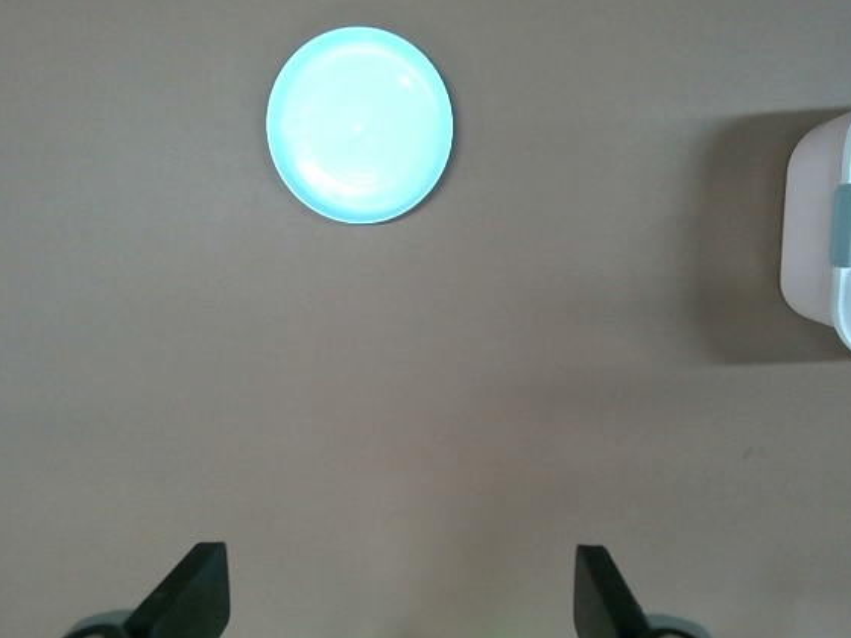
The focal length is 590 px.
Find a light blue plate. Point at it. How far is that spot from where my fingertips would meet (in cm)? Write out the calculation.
Where the fingertips would meet: at (400, 578), depth ≈ 16.4 cm
Light blue plate: at (360, 117), depth ≈ 59.1 cm
Ahead = object depth − fingertip depth = 59.1 − 16.4 = 42.7 cm
Right of the fingertips ≈ -6.7 cm
Down from the fingertips ≈ -30.2 cm
Distance = √(ahead² + right² + down²) = √(42.7² + (-6.7)² + (-30.2)²) = 52.7 cm
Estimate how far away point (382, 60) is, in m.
0.58
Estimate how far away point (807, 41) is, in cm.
57.0
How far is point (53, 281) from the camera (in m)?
0.64
